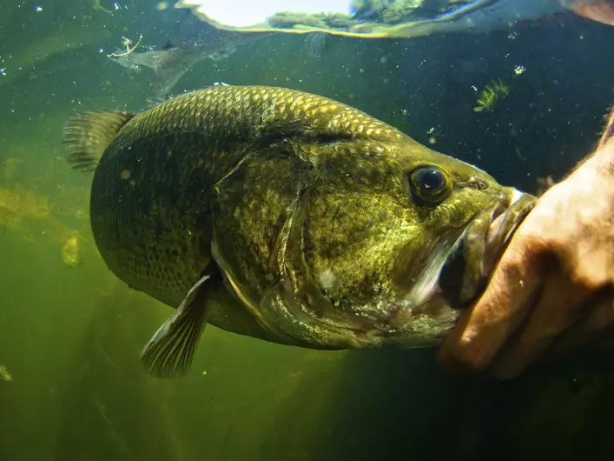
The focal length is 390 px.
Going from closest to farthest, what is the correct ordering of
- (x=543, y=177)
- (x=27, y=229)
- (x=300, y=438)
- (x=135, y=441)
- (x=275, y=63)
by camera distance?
(x=543, y=177)
(x=300, y=438)
(x=135, y=441)
(x=275, y=63)
(x=27, y=229)

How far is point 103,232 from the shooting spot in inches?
91.6

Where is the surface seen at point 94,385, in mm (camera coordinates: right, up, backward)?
(-3641, -2634, -6638)

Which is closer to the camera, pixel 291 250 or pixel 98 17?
pixel 291 250

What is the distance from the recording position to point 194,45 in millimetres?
8728

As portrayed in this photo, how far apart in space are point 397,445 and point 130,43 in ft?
31.1

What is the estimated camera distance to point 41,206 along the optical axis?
1199 cm

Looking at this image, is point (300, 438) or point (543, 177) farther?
point (300, 438)

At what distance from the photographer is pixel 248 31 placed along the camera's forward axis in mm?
8247

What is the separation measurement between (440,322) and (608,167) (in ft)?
3.35

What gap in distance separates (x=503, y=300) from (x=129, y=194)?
1.79 meters

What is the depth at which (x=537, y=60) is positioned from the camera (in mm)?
4711

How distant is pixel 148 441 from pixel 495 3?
8.06 meters

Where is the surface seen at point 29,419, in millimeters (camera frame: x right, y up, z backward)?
(-5252, -3561, -7328)

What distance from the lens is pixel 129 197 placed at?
6.71 feet

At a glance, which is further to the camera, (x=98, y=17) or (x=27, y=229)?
(x=27, y=229)

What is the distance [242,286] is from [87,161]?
80.5 inches

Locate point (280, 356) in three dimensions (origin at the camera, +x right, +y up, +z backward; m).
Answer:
(-0.40, -1.84, -5.86)

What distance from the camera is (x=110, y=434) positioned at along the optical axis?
6076 mm

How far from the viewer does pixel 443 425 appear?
4214 millimetres

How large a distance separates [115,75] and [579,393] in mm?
11509

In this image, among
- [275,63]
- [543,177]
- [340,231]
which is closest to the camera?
[340,231]

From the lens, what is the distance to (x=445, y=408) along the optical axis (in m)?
4.22
